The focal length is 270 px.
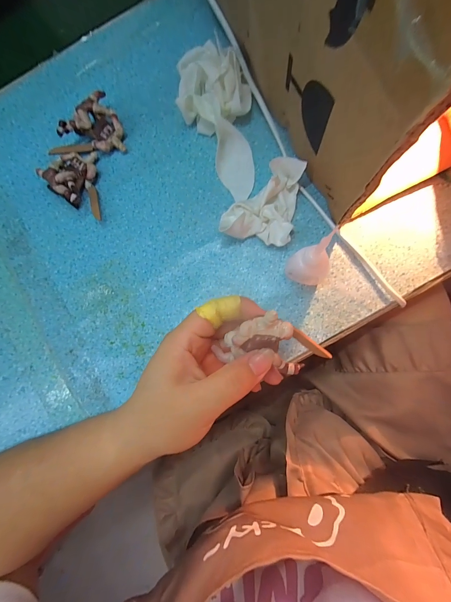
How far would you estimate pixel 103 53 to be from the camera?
12.27 inches

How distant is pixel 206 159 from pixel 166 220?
3.02 inches

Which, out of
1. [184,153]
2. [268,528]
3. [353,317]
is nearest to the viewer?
[268,528]

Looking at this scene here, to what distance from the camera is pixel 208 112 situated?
0.259 metres

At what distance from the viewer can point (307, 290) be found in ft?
0.842

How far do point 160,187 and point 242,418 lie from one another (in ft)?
1.168

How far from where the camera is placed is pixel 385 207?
10.14 inches

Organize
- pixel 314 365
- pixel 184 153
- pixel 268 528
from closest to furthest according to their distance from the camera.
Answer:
pixel 268 528 < pixel 184 153 < pixel 314 365

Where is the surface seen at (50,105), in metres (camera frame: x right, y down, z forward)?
(-0.201, -0.223, 0.312)

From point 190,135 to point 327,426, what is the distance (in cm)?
38.2

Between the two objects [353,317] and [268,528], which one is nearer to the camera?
[268,528]

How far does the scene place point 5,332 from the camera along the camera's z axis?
0.937 feet

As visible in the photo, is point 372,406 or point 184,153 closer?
point 184,153

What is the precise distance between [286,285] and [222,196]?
0.111 meters

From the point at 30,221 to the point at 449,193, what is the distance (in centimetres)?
42.2

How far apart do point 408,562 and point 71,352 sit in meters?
0.317

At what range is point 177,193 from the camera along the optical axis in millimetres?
282

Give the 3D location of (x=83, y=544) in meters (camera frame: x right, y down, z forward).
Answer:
(-0.500, 0.856, 0.960)

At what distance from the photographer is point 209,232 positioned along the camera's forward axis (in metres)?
0.273

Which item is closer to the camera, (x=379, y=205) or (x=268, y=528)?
(x=268, y=528)

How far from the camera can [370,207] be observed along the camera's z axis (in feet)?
0.836

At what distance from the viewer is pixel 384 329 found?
0.336m

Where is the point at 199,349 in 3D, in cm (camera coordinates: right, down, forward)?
(-1.7, 3.3, 18.3)
